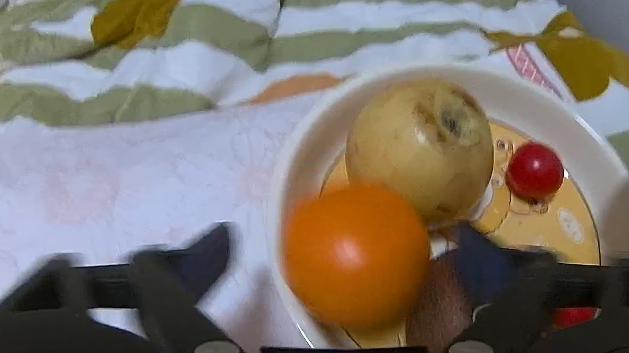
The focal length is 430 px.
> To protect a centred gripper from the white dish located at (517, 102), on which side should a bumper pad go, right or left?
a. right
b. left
a
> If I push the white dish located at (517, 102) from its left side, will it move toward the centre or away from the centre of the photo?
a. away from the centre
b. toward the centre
a
